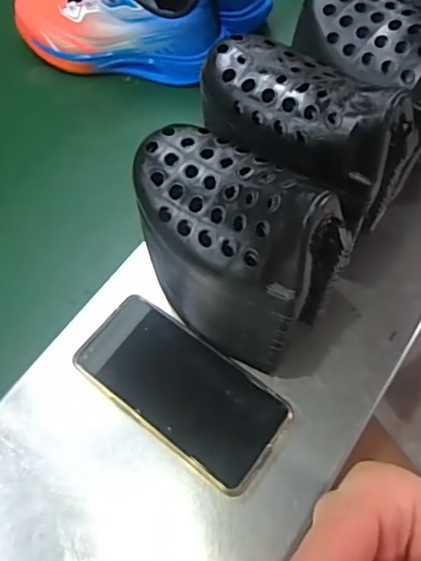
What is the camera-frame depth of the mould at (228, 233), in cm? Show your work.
Edge pixels: (133, 159), (345, 263)
Physical size parallel to the image plane ≈ 16.0 cm
Size in pixels = √((345 - 133)² + (263 - 159)²) = 236 px
Focal length ≈ 550 px
Distance from the camera = focal length · physical size / size in pixels = 550 · 16.0 / 236 = 37.3 cm
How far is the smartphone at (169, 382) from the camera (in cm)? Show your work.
Edge pixels: (104, 323), (267, 457)
Physical size parallel to the image plane ≈ 15.7 cm
Size in pixels = √((267 - 104)² + (457 - 323)²) = 211 px
Distance from the camera = focal length · physical size / size in pixels = 550 · 15.7 / 211 = 40.9 cm
